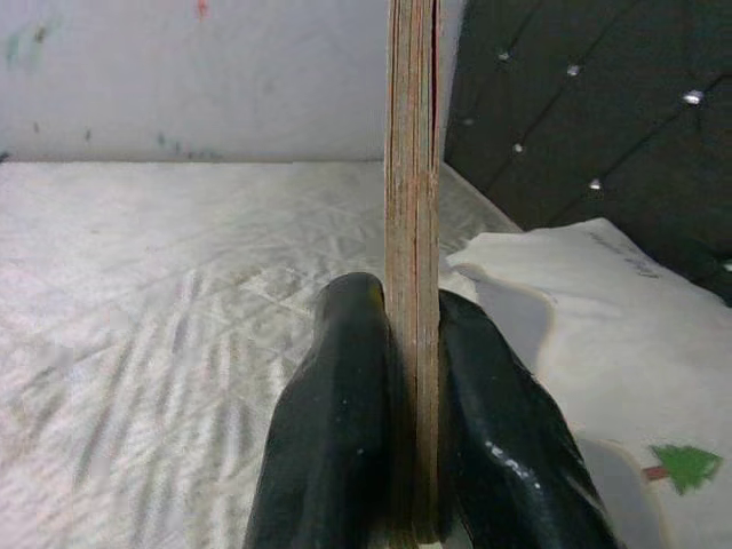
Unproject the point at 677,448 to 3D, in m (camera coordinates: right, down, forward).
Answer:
(0.267, 0.154, 0.406)

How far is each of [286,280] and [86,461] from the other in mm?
412

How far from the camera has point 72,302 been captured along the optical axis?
0.722 meters

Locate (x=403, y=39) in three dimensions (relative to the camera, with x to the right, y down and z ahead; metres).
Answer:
(0.006, -0.048, 0.095)

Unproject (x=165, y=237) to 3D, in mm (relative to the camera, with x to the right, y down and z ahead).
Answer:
(-415, -73, 918)

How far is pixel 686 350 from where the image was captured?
1.543ft

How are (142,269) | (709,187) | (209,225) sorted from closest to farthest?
1. (709,187)
2. (142,269)
3. (209,225)

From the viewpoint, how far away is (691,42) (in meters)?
0.661

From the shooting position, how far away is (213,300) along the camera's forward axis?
29.81 inches

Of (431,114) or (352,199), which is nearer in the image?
(431,114)

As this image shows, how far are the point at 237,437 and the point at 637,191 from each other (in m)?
0.711

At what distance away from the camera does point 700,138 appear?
652mm

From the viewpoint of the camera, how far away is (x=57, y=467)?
48.3cm

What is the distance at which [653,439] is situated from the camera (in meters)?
0.418

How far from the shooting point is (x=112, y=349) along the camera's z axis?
25.17 inches

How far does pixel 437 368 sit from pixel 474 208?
3.680 ft

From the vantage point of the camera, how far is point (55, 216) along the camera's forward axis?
3.136 feet

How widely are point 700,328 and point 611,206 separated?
37.0 centimetres

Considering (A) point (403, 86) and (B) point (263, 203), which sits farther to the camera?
(B) point (263, 203)

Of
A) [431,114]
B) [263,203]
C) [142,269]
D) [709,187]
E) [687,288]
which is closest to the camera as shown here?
[431,114]

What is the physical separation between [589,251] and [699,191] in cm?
18.0

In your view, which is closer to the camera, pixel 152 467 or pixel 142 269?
pixel 152 467

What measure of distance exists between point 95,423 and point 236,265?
1.242ft
